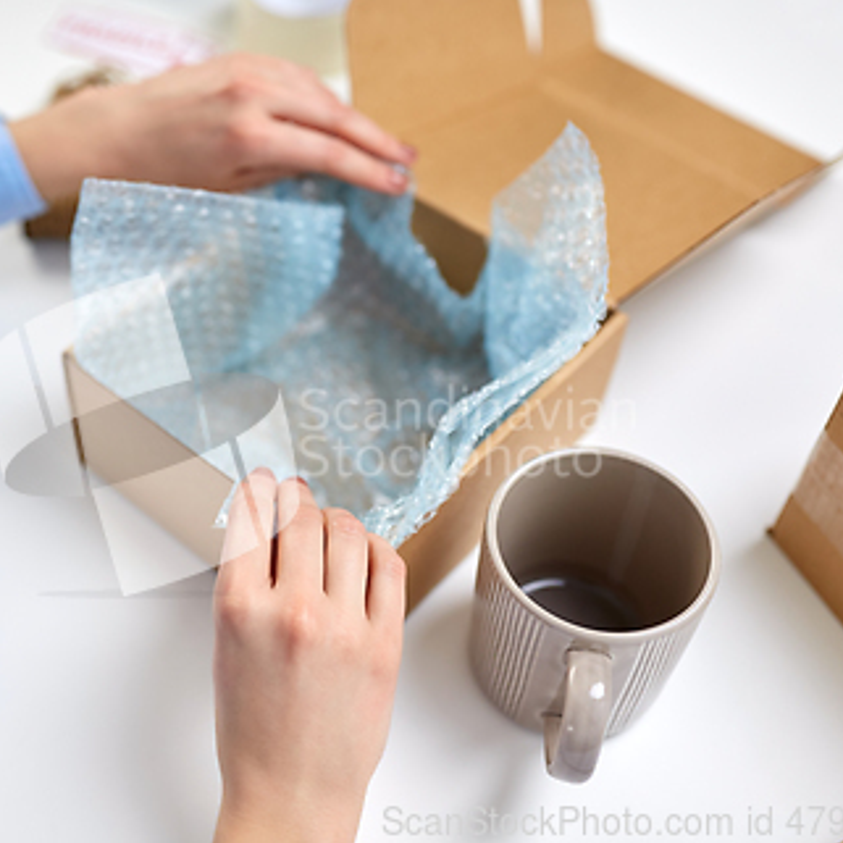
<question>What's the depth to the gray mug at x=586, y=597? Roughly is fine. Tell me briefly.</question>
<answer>55 centimeters or so.</answer>
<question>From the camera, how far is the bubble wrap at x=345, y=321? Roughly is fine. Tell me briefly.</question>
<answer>Somewhere near 66 centimeters.</answer>
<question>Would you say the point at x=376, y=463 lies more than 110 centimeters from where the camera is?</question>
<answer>No.</answer>
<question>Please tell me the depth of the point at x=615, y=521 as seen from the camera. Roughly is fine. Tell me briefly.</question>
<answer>The camera is 53 centimeters from the point at x=615, y=521.</answer>
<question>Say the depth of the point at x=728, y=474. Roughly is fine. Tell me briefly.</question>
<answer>Looks like 60 centimeters.</answer>
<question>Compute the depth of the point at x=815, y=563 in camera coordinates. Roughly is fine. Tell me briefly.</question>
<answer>Approximately 55 centimeters.</answer>
